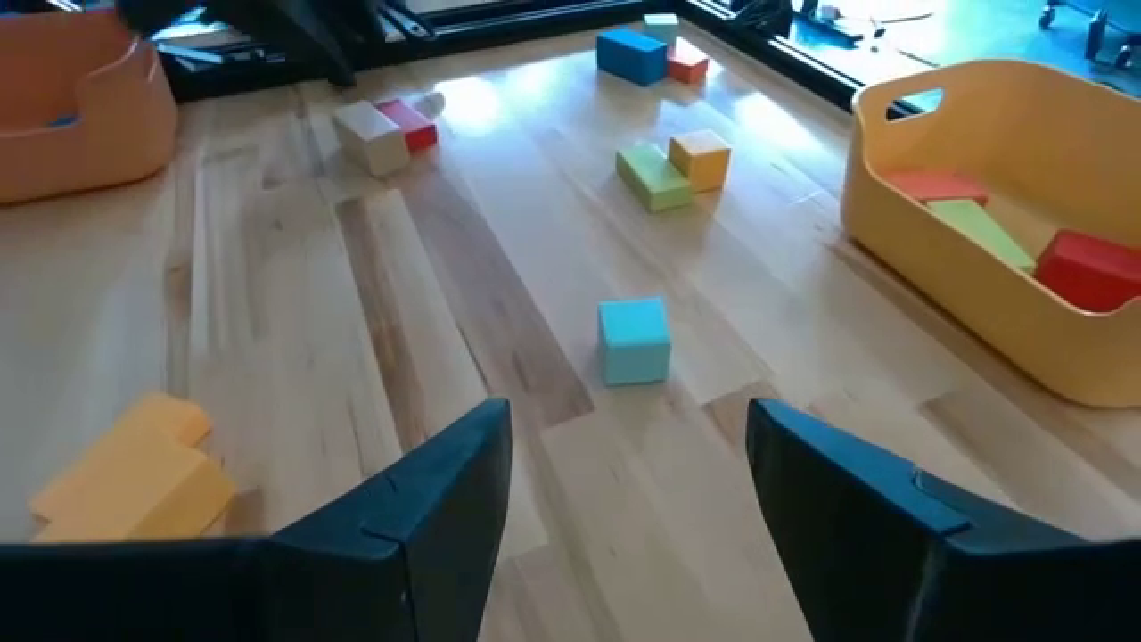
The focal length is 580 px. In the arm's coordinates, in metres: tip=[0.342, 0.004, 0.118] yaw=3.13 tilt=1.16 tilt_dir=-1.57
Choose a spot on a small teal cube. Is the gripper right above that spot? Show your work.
Small teal cube: pixel (635, 345)
Where the gripper would land: below the picture
Offset right in the picture ≈ 0.011 m
Offset up in the picture ≈ 0.114 m
Picture right, in the arm's axes = (cos(yaw), sin(yaw)) = (cos(3.13), sin(3.13)) = (-1.000, 0.012)
Picture up, in the arm's axes = (-sin(yaw), cos(yaw)) = (-0.012, -1.000)
Move = offset right × picture right + offset up × picture up = 0.011 × (-1.000, 0.012) + 0.114 × (-0.012, -1.000) = (-0.012, -0.114) m
New position = tip + move = (0.342, 0.004) + (-0.012, -0.114) = (0.330, -0.110) m
Distance to move = √((-0.012)² + (-0.114)²) = 0.115 m
Lined up (within 0.02 m)? 0.115 ≥ 0.02, so no
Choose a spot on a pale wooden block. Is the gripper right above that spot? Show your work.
Pale wooden block: pixel (369, 136)
Where the gripper would land: below the picture
Offset right in the picture ≈ -0.158 m
Offset up in the picture ≈ 0.307 m
Picture right, in the arm's axes = (cos(yaw), sin(yaw)) = (cos(3.13), sin(3.13)) = (-1.000, 0.012)
Picture up, in the arm's axes = (-sin(yaw), cos(yaw)) = (-0.012, -1.000)
Move = offset right × picture right + offset up × picture up = -0.158 × (-1.000, 0.012) + 0.307 × (-0.012, -1.000) = (0.154, -0.309) m
New position = tip + move = (0.342, 0.004) + (0.154, -0.309) = (0.496, -0.305) m
Distance to move = √(0.154² + (-0.309)²) = 0.345 m
Lined up (within 0.02 m)? 0.345 ≥ 0.02, so no
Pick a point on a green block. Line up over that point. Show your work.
Green block: pixel (660, 186)
Where the gripper would land: below the picture
Offset right in the picture ≈ 0.038 m
Offset up in the picture ≈ 0.263 m
Picture right, in the arm's axes = (cos(yaw), sin(yaw)) = (cos(3.13), sin(3.13)) = (-1.000, 0.012)
Picture up, in the arm's axes = (-sin(yaw), cos(yaw)) = (-0.012, -1.000)
Move = offset right × picture right + offset up × picture up = 0.038 × (-1.000, 0.012) + 0.263 × (-0.012, -1.000) = (-0.041, -0.263) m
New position = tip + move = (0.342, 0.004) + (-0.041, -0.263) = (0.301, -0.259) m
Distance to move = √((-0.041)² + (-0.263)²) = 0.266 m
Lined up to begin with (within 0.02 m)? 0.266 ≥ 0.02, so no
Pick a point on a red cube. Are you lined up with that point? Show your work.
Red cube: pixel (1088, 266)
Where the gripper would land: below the picture
Offset right in the picture ≈ 0.241 m
Offset up in the picture ≈ 0.162 m
Picture right, in the arm's axes = (cos(yaw), sin(yaw)) = (cos(3.13), sin(3.13)) = (-1.000, 0.012)
Picture up, in the arm's axes = (-sin(yaw), cos(yaw)) = (-0.012, -1.000)
Move = offset right × picture right + offset up × picture up = 0.241 × (-1.000, 0.012) + 0.162 × (-0.012, -1.000) = (-0.243, -0.159) m
New position = tip + move = (0.342, 0.004) + (-0.243, -0.159) = (0.099, -0.155) m
Distance to move = √((-0.243)² + (-0.159)²) = 0.290 m
Lined up (within 0.02 m)? 0.290 ≥ 0.02, so no
